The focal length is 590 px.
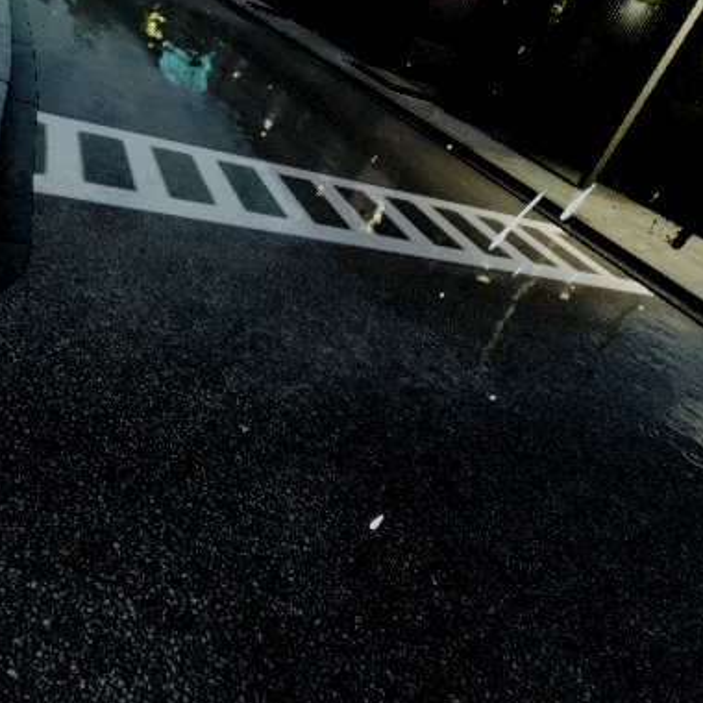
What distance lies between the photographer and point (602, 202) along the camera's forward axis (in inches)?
647

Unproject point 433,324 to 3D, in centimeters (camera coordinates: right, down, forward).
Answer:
(90, -32, 703)

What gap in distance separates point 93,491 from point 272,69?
17.7m

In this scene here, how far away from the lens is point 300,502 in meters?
3.95

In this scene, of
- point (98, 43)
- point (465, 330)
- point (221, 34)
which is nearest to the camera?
point (465, 330)

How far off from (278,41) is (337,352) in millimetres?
23265

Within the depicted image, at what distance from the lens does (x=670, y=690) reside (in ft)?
13.1

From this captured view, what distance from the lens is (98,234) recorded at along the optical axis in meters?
5.78

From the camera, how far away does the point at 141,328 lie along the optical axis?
4.78m

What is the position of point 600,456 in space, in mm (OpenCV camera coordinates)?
(2287, 971, 6016)

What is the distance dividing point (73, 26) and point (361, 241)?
10.6m

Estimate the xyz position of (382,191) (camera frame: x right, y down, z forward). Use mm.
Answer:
(501, -2942, 10932)

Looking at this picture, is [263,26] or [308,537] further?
[263,26]

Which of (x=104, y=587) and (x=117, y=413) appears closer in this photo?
(x=104, y=587)

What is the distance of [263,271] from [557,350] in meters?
3.81

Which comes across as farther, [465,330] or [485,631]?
[465,330]

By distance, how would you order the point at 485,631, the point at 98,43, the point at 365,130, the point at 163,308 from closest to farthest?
the point at 485,631
the point at 163,308
the point at 98,43
the point at 365,130

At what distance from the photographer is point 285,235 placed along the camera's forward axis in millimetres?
7569

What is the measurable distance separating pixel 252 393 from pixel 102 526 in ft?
5.69

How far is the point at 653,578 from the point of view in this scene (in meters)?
4.82

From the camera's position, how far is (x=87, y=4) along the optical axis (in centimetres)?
1654

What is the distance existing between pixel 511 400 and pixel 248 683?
4.11 m

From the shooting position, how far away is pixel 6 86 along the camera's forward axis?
24.6 feet
